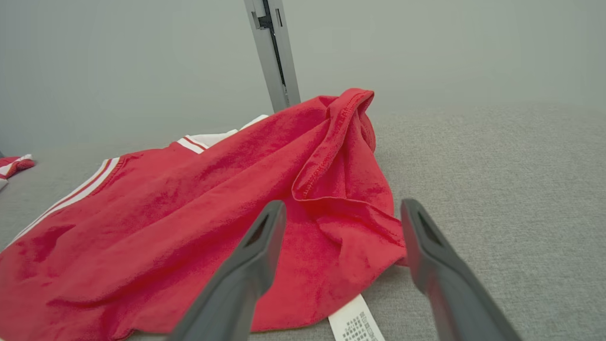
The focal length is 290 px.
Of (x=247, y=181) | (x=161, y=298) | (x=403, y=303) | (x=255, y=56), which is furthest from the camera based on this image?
(x=255, y=56)

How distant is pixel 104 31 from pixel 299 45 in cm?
46.4

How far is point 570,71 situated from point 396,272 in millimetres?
719

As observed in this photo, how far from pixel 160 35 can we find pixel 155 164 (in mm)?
482

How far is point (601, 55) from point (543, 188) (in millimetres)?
603

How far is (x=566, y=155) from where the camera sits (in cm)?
26.4

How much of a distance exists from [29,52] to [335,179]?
0.962m

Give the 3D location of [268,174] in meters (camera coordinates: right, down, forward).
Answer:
(-0.028, 0.004, 0.245)

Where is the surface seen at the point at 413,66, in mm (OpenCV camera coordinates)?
(249, -234, 644)

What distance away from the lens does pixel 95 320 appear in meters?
0.193

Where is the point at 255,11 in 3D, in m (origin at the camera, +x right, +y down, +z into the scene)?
(-0.101, -0.342, 0.652)

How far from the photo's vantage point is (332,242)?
21.6 centimetres

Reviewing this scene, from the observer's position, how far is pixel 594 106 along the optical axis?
610mm

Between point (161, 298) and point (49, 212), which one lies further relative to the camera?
point (49, 212)

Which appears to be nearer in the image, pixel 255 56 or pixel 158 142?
pixel 158 142

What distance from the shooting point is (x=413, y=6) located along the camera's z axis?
0.584 metres

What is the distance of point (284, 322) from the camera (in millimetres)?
176

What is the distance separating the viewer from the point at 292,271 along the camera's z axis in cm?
20.4

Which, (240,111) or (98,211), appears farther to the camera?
(240,111)

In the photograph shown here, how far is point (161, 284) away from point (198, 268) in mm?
26

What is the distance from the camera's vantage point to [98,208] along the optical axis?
307mm

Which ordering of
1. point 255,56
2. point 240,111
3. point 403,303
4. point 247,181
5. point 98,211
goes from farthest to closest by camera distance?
point 240,111
point 255,56
point 98,211
point 247,181
point 403,303

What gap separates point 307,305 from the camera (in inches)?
7.14
